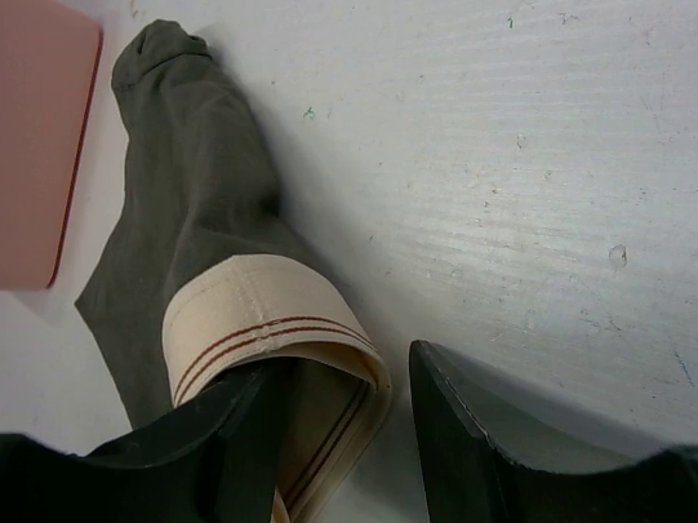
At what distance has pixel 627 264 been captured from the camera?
0.117 m

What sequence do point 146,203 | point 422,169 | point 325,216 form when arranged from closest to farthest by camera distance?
point 422,169
point 325,216
point 146,203

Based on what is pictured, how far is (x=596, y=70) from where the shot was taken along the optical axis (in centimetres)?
12.8

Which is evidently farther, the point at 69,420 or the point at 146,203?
the point at 69,420

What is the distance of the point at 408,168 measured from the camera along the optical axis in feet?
0.543

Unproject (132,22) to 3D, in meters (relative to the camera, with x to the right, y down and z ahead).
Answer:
(-0.150, -0.165, 0.350)

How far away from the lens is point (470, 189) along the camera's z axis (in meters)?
0.148

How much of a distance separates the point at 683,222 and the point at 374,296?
0.294ft

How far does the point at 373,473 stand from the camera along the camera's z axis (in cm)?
16.0

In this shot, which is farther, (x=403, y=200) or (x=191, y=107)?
(x=191, y=107)

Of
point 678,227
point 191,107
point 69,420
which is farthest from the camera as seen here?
point 69,420

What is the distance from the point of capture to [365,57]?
0.610ft

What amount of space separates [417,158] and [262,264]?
0.060 m

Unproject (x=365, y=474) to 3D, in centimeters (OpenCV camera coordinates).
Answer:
(0.5, 6.9, 16.2)

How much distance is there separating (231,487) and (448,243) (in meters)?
0.094

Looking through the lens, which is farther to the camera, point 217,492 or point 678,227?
point 678,227

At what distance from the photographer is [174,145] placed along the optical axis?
0.224 m

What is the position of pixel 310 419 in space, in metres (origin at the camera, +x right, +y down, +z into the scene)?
(-0.012, 0.049, 0.157)

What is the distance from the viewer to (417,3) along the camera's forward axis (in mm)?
172

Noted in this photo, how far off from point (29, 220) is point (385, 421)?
326 mm

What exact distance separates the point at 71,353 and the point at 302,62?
0.266 m

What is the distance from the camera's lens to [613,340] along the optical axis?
11.7 cm
